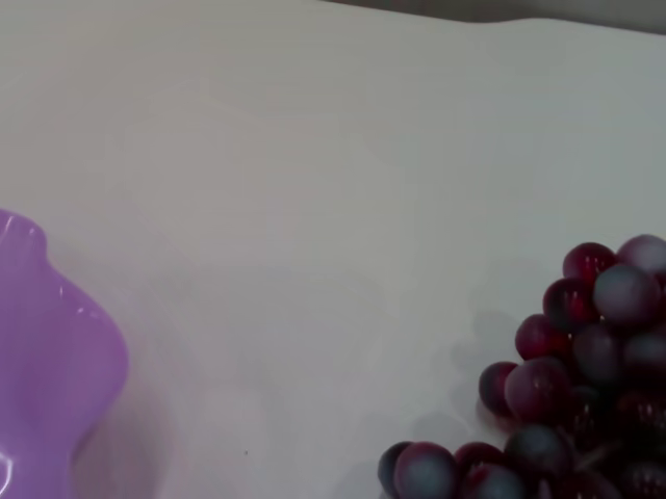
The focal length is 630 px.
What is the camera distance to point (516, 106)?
0.415m

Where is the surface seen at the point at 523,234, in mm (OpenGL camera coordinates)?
(95, 9, -328)

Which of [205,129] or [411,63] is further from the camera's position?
[411,63]

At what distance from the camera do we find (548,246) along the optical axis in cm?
32.1

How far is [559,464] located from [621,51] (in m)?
0.355

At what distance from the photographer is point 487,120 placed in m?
0.405

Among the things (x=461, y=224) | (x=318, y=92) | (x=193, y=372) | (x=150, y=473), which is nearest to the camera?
(x=150, y=473)

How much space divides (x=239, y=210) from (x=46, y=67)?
21.9cm

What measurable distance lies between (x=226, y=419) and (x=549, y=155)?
24.8 cm

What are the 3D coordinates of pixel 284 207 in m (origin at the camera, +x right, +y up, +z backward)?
(-0.030, 0.024, -0.343)

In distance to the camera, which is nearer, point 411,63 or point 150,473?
point 150,473

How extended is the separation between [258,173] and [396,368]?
15.5 cm

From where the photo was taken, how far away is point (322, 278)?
0.304 m

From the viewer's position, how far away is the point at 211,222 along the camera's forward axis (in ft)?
1.094

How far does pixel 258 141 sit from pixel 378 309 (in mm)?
152

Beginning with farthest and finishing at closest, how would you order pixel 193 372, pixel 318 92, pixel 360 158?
pixel 318 92 > pixel 360 158 > pixel 193 372

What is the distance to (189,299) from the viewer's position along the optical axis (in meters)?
0.294

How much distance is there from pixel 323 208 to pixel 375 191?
3.3cm

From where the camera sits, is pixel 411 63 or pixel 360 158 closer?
pixel 360 158

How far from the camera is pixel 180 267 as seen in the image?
1.015 feet

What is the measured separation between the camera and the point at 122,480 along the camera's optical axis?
0.759 ft

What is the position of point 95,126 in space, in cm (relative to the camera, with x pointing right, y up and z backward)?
(-15.4, 7.9, -40.0)

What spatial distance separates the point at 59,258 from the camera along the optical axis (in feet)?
1.025
